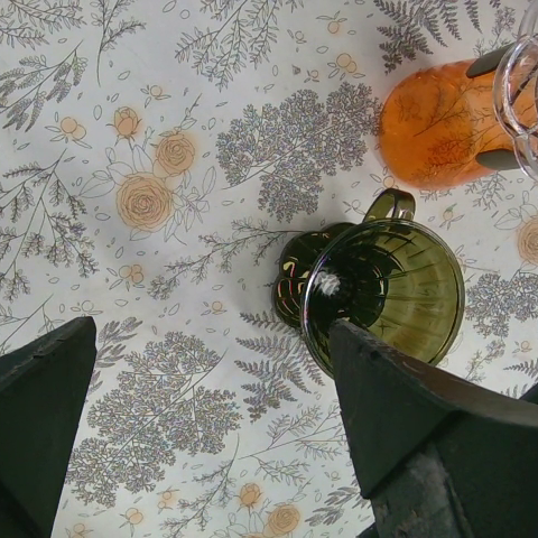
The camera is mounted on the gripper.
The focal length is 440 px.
[request] Which way must you shift to be aligned with the orange carafe seen at x=439, y=122: left or right?
[reply] right
[request] Report the distance the orange carafe seen at x=439, y=122 lies ahead of the fingertips along the gripper's heading. A rough figure will do.
[reply] ~7 inches
